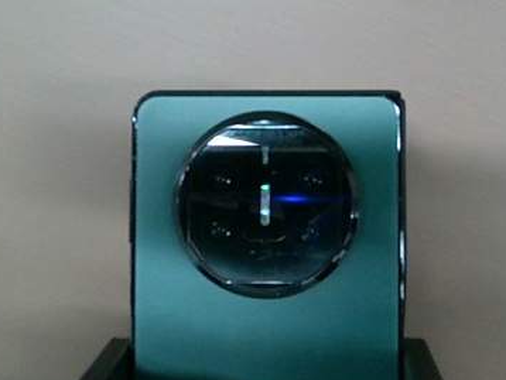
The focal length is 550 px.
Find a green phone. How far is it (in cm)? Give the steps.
Location: (267, 290)
Endpoints: (132, 288), (403, 288)
Size in pixels = 403 - 132 = 271 px
Actual size ~ 6.7 cm
Distance from the camera = focal length * actual size / size in pixels = 550 * 6.7 / 271 = 13.6 cm
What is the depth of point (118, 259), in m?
0.205
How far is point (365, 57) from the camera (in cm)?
19.8
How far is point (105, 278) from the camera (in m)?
0.206
